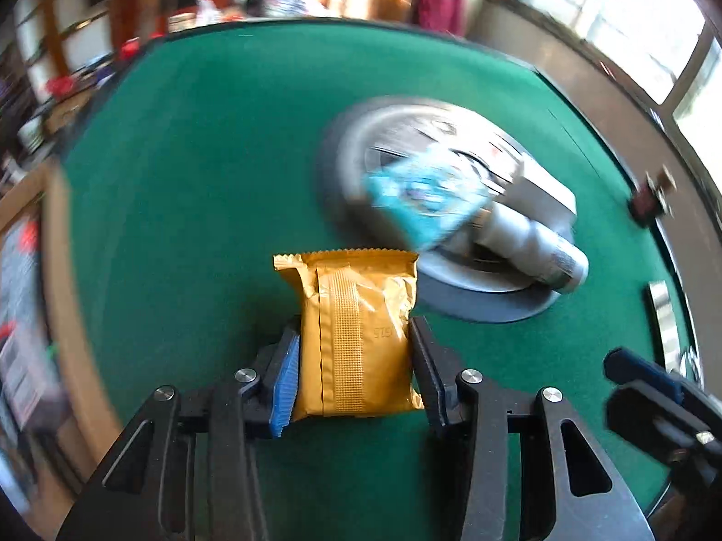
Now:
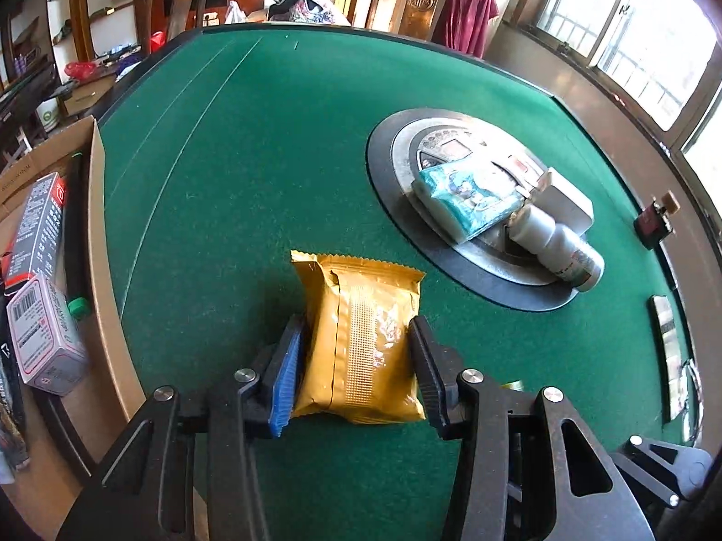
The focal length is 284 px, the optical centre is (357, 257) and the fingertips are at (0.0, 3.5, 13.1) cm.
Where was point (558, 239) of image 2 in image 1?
[532, 240]
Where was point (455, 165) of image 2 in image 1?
[412, 162]
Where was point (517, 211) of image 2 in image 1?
[484, 211]
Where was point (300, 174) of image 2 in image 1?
[249, 185]
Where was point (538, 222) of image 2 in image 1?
[508, 223]
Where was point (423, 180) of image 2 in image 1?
[368, 188]
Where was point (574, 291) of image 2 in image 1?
[554, 294]
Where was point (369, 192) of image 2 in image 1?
[314, 203]
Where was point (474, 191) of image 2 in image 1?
[431, 194]
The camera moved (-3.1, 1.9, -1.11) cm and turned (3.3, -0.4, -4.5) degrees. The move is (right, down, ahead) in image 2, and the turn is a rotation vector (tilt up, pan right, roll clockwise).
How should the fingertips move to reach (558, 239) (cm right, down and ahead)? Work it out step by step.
Same point in image 1: (532, 240)
Lens distortion: too large to triangulate
Depth ≈ 15.9 cm
Right of the camera ≈ 13.8 cm
Down from the camera ≈ -1.2 cm
Offset = (right, down, depth) - fingertips = (13.8, -1.2, 15.9) - (0.0, 3.5, 13.1) = (13.8, -4.7, 2.8) cm
Between the fingers? no
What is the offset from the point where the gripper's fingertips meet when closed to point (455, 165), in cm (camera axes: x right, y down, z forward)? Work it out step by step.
Same point in image 1: (412, 162)
Lens distortion: too large to triangulate
Depth ≈ 18.9 cm
Right of the camera ≈ 7.1 cm
Down from the camera ≈ -6.7 cm
Offset = (right, down, depth) - fingertips = (7.1, -6.7, 18.9) - (0.0, 3.5, 13.1) = (7.1, -10.2, 5.8) cm
Between the fingers? no
